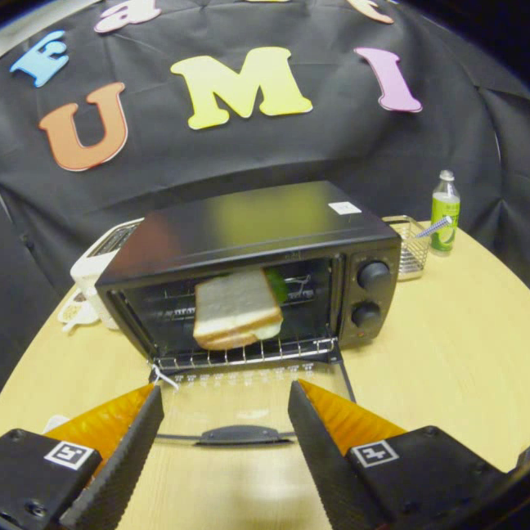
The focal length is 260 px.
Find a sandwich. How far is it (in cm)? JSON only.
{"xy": [240, 298], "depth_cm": 29.7}
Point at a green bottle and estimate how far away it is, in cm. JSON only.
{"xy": [439, 247], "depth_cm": 39.4}
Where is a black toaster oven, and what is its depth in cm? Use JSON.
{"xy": [294, 231], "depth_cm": 24.5}
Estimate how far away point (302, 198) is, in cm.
31.8
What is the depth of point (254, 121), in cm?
55.1
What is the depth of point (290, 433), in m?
0.237
